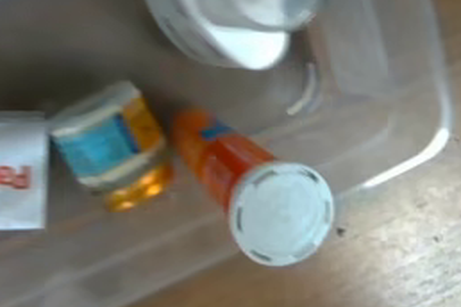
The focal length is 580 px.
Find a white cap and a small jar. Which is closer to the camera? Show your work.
White cap: at (283, 195), depth ≈ 18.4 cm
Small jar: at (108, 138), depth ≈ 25.9 cm
Comparison: 18.4 < 25.9
Answer: white cap
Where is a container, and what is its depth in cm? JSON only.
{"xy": [0, 24], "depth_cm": 27.7}
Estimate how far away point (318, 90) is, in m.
0.34
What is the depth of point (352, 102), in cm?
34.7
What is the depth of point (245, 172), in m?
0.20
